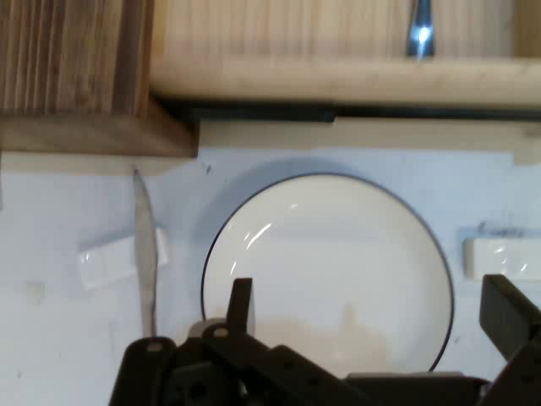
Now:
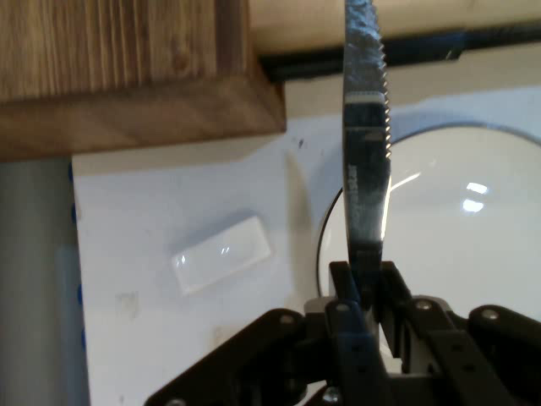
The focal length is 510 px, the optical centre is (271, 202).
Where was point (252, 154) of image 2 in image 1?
[164, 172]
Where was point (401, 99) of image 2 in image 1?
[296, 146]
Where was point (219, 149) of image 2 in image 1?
[135, 163]
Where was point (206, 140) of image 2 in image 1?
[125, 154]
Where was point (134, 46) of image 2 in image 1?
[45, 79]
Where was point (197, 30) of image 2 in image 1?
[99, 75]
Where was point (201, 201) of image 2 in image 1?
[113, 208]
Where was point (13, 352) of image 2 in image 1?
out of view
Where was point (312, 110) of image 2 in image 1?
[221, 141]
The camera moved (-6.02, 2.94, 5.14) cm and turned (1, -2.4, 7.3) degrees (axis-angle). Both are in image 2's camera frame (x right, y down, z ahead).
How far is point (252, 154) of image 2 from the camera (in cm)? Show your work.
Match in image 1: (164, 172)
Lens distortion: small
Corrected for the turn = (164, 172) rotated by (-1, 2.4, -7.3) degrees = (184, 193)
Parallax in x = 184 - 252 = -68 px
Pixels from centre = 184 - 271 = -87 px
Depth = (focal length * move right - pixels from centre * move ahead) / parallax = (510 * (-6.02) - (-87) * 5.14) / (-68) = (-3070.2 - (-447.18)) / (-68) = -2623.02 / (-68) = 38.6 cm
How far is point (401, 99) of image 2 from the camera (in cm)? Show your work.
Match in image 1: (296, 146)
Lens distortion: small
Corrected for the turn = (296, 146) rotated by (-1, 2.4, -7.3) degrees = (311, 151)
Parallax in x = 311 - 401 = -90 px
Pixels from centre = 311 - 271 = 40 px
Depth = (focal length * move right - pixels from centre * move ahead) / parallax = (510 * (-6.02) - 40 * 5.14) / (-90) = (-3070.2 - 205.6) / (-90) = -3275.8 / (-90) = 36.4 cm
